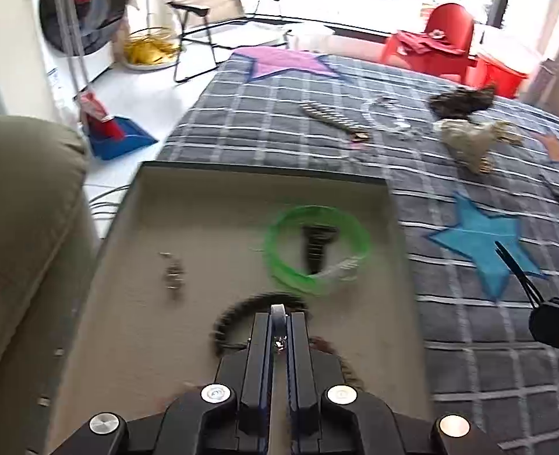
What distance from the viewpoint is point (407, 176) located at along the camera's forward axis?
34.9 centimetres

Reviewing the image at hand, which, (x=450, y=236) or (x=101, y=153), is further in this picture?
(x=101, y=153)

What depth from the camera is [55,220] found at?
1.352 feet

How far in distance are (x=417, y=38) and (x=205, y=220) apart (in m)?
1.713

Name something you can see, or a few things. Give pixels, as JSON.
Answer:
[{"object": "small silver ring", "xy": [278, 312]}]

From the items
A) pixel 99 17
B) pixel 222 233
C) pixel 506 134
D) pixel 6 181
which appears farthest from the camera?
pixel 99 17

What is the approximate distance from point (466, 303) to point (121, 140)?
1.224 m

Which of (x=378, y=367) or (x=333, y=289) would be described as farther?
(x=333, y=289)

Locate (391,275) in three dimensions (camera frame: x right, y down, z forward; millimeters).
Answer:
(83, 35, 258)

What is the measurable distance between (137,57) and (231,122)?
1.757m

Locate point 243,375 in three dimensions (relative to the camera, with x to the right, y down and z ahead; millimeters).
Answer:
(-9, 38, 88)

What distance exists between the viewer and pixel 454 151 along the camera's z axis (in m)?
0.393

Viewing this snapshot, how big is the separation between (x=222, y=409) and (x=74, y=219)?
0.482 metres

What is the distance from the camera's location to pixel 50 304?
0.435 metres

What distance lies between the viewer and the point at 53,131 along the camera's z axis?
0.450m

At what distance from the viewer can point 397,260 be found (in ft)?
0.818

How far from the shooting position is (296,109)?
0.423 metres

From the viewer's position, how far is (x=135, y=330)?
214 mm
